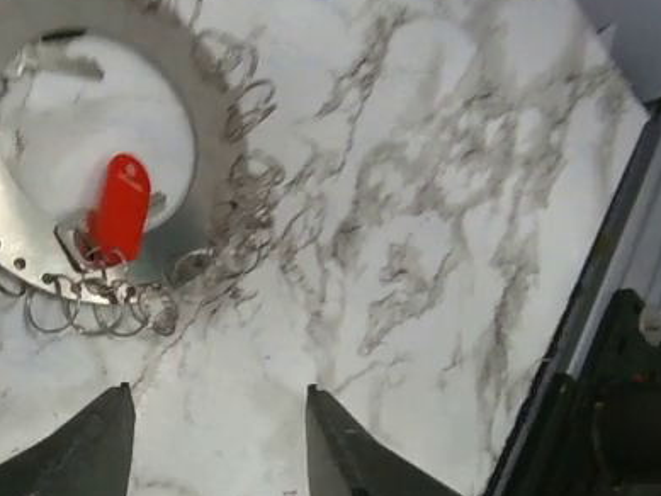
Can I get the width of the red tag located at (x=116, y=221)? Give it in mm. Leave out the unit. 20
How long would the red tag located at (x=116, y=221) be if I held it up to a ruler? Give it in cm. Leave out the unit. 4.7
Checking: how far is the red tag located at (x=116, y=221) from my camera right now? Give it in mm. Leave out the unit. 262
